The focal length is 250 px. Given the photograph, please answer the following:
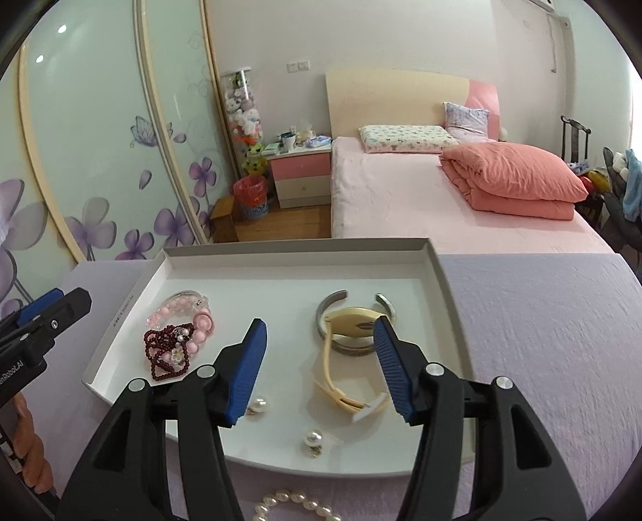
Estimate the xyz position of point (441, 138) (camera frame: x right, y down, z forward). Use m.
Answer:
(0.808, -0.817, 1.366)

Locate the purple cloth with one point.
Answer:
(542,340)

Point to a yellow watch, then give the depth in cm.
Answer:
(349, 360), 18.1 cm

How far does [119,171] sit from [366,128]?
5.196ft

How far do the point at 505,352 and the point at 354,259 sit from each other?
0.585ft

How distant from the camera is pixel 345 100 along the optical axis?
159.3 cm

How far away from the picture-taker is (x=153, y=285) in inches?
10.18

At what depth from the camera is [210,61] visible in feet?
4.459

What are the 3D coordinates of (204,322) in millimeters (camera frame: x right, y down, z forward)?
(-109, 58, 209)

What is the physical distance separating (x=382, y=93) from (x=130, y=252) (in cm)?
193.8

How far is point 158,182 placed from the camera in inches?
43.38

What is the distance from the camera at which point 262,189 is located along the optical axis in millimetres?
1760

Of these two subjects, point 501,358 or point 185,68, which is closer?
point 501,358

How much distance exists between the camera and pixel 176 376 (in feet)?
0.577

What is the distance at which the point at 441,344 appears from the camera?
0.176 metres

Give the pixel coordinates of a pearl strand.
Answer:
(297, 497)

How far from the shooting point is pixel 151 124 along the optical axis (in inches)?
37.91

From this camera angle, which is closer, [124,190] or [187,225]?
[124,190]

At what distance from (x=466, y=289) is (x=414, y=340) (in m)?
0.087

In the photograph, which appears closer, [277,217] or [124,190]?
[124,190]
